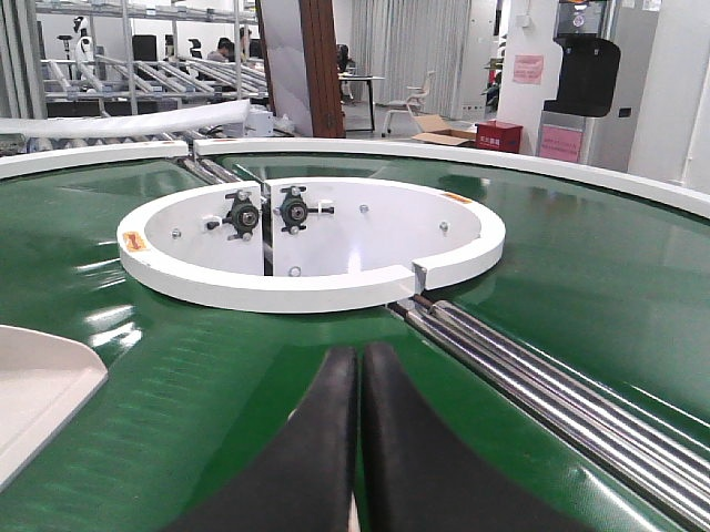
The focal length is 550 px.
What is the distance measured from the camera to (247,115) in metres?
2.036

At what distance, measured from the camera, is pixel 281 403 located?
514 millimetres

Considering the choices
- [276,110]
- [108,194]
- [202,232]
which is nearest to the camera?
[202,232]

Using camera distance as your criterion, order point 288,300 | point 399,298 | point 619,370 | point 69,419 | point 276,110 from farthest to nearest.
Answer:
point 276,110 > point 399,298 > point 288,300 > point 619,370 > point 69,419

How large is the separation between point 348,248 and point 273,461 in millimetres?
1146

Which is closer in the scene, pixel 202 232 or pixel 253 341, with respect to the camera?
pixel 253 341

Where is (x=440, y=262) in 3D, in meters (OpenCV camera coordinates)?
(0.121, 0.020, 0.758)

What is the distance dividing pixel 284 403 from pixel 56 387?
217mm

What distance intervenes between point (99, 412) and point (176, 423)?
0.073 m

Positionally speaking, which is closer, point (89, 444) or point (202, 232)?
point (89, 444)

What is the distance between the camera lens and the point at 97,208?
1071mm

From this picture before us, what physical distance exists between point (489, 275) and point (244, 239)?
0.538m

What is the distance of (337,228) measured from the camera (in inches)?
48.04

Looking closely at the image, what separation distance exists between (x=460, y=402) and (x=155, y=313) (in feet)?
1.250

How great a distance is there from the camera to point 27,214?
1027mm

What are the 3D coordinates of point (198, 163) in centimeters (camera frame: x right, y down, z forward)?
(-42.9, -23.3, 151.3)

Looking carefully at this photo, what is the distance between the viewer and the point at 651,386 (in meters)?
0.565

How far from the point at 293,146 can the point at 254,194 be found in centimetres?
63.5

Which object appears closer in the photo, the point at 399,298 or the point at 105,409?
the point at 105,409

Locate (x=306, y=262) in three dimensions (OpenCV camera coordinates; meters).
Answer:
(-0.107, 0.033, 1.242)

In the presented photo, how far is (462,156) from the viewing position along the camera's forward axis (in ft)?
5.483

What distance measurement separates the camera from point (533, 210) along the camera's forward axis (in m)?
1.194

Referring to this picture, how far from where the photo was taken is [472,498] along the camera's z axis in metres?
0.064
